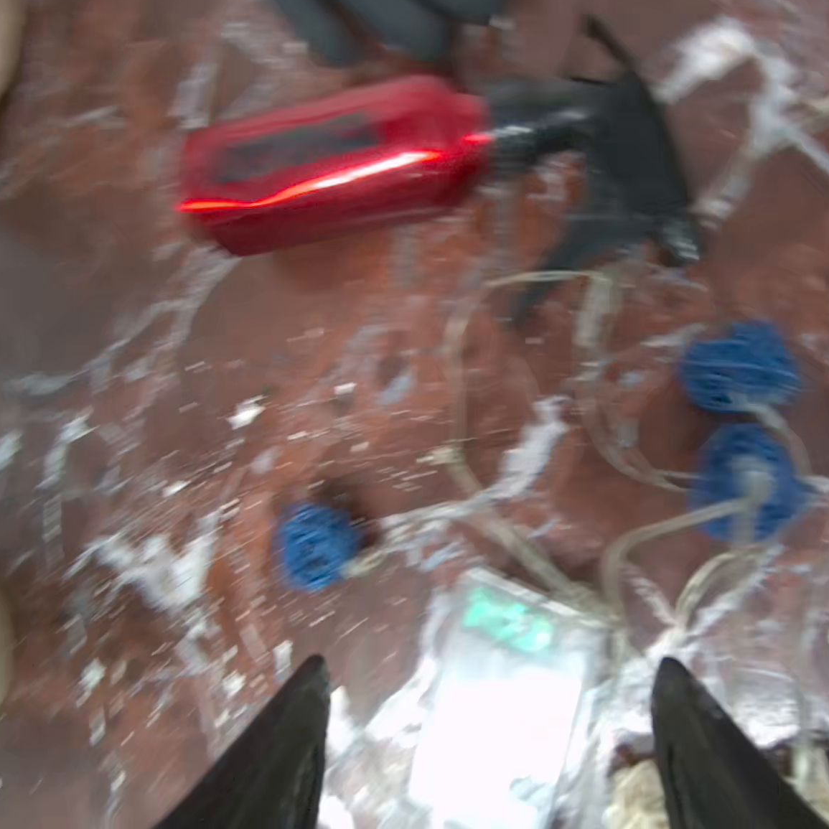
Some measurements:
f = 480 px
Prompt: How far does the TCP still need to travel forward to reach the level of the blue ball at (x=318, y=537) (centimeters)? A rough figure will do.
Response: 8 centimeters

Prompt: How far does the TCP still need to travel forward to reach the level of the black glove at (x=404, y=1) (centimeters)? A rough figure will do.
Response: 18 centimeters

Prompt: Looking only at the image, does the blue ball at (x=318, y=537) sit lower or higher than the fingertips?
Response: higher

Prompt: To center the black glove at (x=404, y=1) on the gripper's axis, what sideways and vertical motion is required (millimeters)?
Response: left: 35 millimeters, then up: 135 millimeters

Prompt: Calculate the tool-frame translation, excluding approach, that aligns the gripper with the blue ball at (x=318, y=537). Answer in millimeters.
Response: left: 67 millimeters, then down: 40 millimeters

